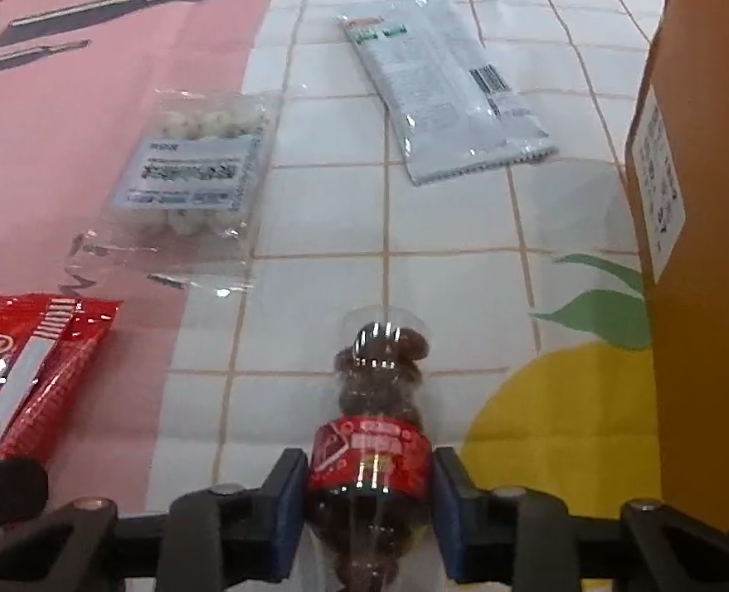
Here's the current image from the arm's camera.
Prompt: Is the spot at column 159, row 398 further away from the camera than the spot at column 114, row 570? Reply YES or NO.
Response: YES

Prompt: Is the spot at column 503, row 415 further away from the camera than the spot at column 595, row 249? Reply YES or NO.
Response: NO

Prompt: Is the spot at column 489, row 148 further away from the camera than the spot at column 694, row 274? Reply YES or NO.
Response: YES

